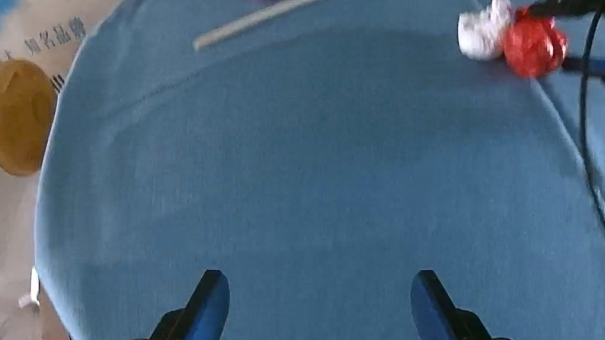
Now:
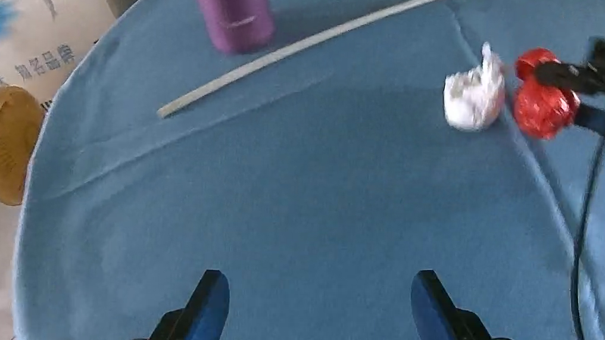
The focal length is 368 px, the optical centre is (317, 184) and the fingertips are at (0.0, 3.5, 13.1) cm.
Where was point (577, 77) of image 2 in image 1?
[564, 1]
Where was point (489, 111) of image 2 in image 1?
[497, 41]
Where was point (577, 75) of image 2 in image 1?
[563, 0]
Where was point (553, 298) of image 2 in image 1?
[568, 200]
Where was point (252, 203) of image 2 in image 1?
[278, 126]
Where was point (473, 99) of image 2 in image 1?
[483, 31]
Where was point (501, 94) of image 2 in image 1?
[507, 29]
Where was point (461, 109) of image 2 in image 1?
[473, 39]
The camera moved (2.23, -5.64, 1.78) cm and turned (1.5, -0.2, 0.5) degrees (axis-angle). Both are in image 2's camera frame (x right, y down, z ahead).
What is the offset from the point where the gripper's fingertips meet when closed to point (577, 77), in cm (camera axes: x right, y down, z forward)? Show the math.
In image 1: (564, 1)
Lens distortion: too large to triangulate
Depth ≈ 18.3 cm
Right of the camera ≈ 16.6 cm
Down from the camera ≈ -6.8 cm
Offset = (right, down, depth) - fingertips = (16.6, -6.8, 18.3) - (0.0, 3.5, 13.1) = (16.6, -10.3, 5.2) cm
Is that point where the fingertips would close? no
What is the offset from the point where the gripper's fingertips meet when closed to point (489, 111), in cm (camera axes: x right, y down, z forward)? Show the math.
In image 1: (497, 41)
Lens distortion: too large to triangulate
Depth ≈ 24.3 cm
Right of the camera ≈ 12.6 cm
Down from the camera ≈ -5.3 cm
Offset = (right, down, depth) - fingertips = (12.6, -5.3, 24.3) - (0.0, 3.5, 13.1) = (12.6, -8.8, 11.2) cm
Is that point where the fingertips would close? no
